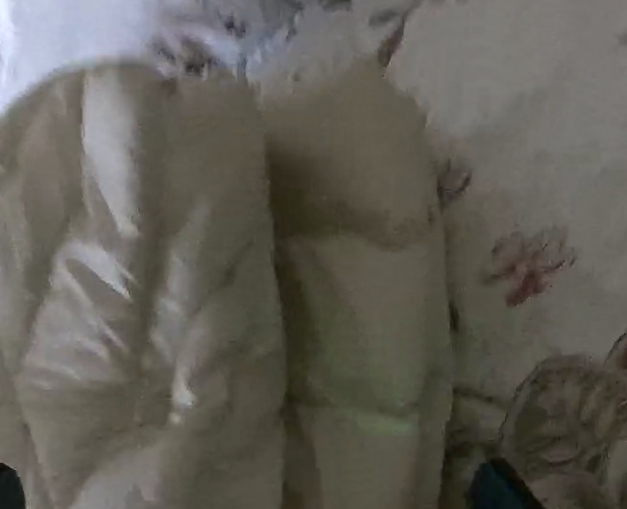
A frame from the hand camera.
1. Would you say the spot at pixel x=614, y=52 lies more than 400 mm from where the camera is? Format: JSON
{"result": false}
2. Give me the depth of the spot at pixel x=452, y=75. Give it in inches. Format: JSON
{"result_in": 8.5}
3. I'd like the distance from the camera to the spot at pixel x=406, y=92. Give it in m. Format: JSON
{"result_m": 0.231}
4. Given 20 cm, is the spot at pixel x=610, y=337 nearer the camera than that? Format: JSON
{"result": true}
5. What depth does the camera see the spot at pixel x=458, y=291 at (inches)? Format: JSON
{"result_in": 6.7}
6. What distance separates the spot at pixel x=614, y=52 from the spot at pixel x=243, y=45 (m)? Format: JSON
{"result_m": 0.229}
